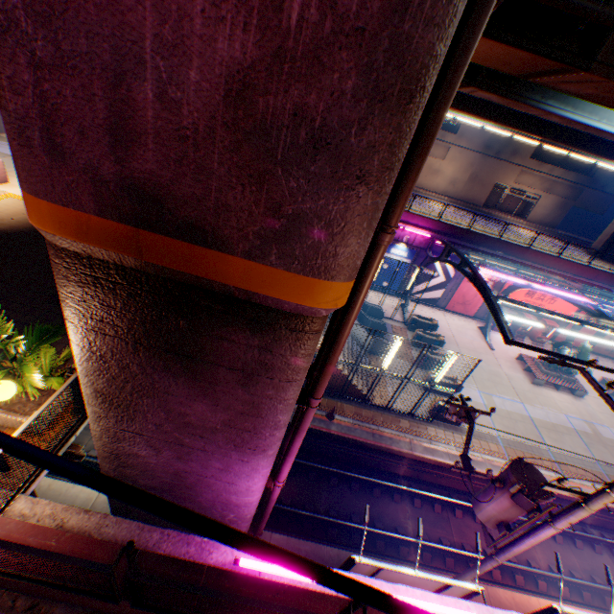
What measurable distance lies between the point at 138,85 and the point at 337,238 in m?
1.81

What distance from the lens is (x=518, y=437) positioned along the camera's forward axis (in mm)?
17328

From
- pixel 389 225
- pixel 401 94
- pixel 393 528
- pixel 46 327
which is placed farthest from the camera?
pixel 393 528

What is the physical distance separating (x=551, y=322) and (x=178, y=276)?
3222cm

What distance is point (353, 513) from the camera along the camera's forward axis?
1308cm

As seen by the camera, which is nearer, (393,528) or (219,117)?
(219,117)

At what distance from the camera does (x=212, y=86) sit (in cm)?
212

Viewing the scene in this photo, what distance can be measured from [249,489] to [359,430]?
10.7m

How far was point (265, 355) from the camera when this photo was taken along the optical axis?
11.6 feet

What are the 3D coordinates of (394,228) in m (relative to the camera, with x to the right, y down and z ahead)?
(0.86, -0.77, 3.01)

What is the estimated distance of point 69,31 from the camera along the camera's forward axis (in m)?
2.04

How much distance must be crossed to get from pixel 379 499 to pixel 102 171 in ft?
51.7

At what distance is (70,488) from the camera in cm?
1027

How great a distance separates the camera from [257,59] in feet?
6.59

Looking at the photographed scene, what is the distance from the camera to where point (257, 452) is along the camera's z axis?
4672 millimetres

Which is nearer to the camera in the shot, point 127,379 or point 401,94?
point 401,94

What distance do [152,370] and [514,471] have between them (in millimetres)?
7471

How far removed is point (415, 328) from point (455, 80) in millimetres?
22343

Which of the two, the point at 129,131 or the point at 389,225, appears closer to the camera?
the point at 129,131

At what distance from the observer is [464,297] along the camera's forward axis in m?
26.4

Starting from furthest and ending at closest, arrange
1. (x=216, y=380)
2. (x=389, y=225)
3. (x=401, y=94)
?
(x=216, y=380)
(x=389, y=225)
(x=401, y=94)

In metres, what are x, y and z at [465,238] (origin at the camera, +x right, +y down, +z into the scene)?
(12.32, -5.32, 23.81)

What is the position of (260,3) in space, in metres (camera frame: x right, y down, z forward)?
(-0.28, -1.84, 1.86)
